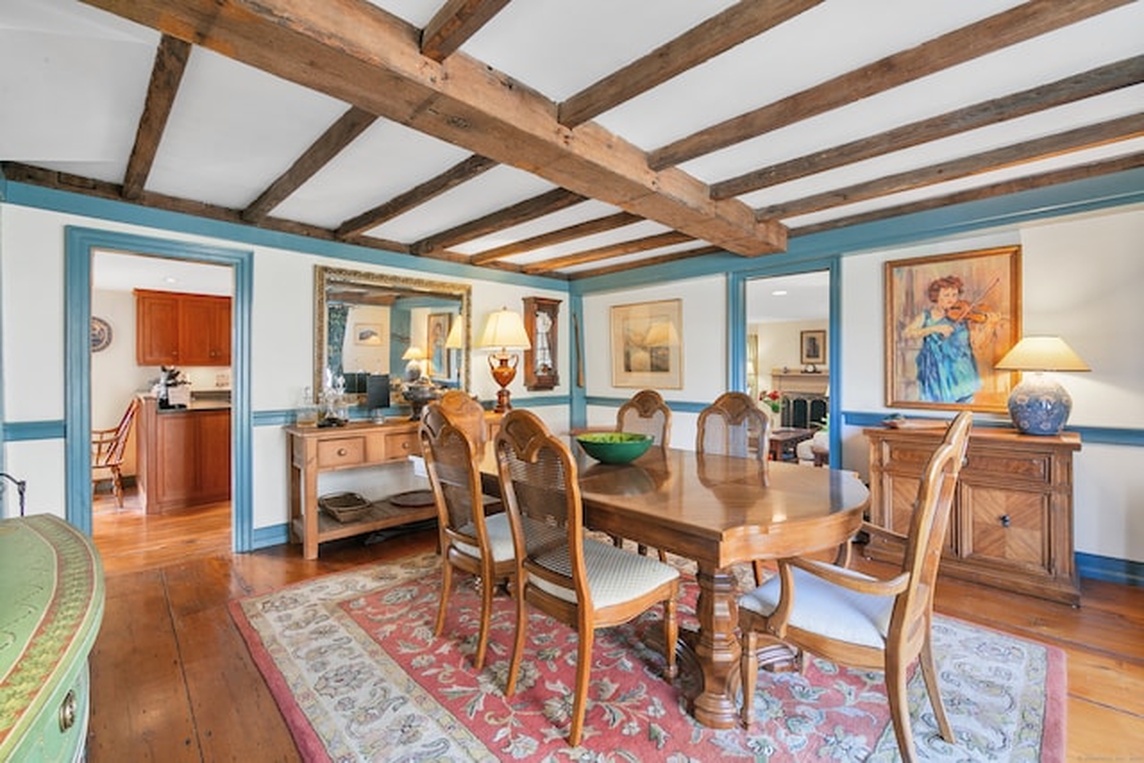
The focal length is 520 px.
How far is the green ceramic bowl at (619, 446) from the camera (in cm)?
238.7
